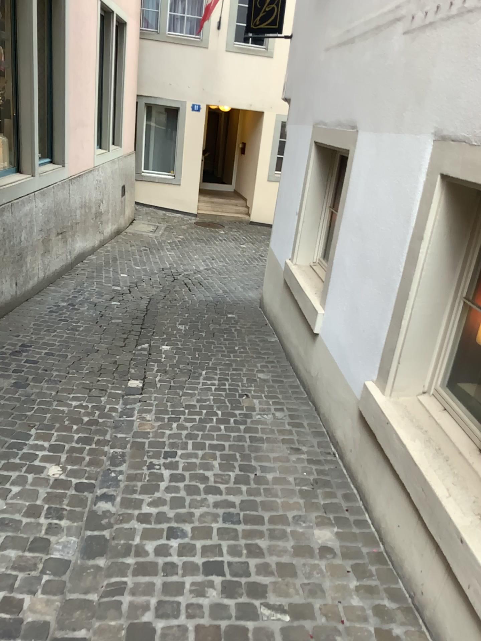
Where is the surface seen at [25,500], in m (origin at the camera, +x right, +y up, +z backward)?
(-0.97, -0.85, -2.39)

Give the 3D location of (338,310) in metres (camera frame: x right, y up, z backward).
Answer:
(0.62, 0.02, -3.31)

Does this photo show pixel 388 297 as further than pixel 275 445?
No

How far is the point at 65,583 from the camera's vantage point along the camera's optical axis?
6.47 ft

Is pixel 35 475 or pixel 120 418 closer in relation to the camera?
pixel 35 475

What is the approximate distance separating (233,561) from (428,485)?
84 centimetres

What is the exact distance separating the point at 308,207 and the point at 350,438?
8.42 ft

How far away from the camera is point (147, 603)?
1.92m

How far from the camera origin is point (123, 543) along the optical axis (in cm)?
221

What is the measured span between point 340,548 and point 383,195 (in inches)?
67.6

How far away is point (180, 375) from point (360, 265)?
1.69 m

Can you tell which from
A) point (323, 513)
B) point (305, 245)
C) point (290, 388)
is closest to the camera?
point (323, 513)

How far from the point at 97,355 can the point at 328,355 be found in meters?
1.89

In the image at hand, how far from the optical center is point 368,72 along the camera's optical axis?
121 inches

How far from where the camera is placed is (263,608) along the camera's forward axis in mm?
1936

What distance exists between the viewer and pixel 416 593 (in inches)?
78.1

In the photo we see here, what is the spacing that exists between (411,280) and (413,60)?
1.03 m

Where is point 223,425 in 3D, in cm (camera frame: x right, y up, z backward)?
(-10, -70, -328)

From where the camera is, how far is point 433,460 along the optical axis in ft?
6.75

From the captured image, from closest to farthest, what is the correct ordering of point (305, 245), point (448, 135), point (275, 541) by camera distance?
point (448, 135) → point (275, 541) → point (305, 245)

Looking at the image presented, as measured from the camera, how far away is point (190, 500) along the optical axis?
2.53 m

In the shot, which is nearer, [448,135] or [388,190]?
[448,135]

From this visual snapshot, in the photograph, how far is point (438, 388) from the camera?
2.50 meters
